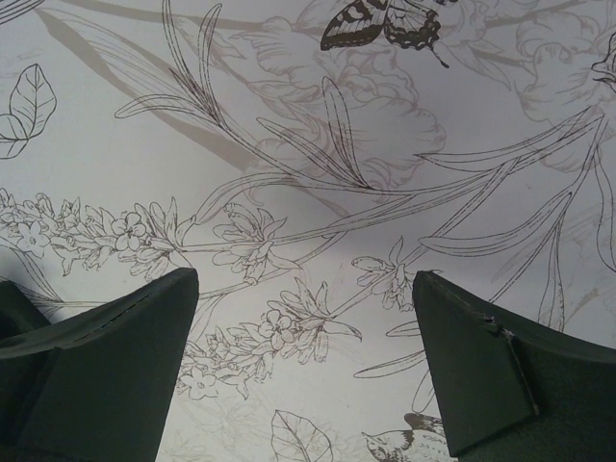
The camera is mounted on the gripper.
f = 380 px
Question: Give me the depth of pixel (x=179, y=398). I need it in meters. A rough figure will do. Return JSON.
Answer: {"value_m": 0.22}

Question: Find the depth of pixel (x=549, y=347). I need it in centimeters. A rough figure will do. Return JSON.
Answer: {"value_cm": 8}

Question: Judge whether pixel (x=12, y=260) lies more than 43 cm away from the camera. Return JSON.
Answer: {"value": false}

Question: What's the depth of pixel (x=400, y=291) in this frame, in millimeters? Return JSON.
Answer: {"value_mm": 202}

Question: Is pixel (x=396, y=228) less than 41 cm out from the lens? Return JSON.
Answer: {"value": true}

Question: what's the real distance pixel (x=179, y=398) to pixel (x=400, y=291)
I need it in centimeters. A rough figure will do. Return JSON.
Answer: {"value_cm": 14}

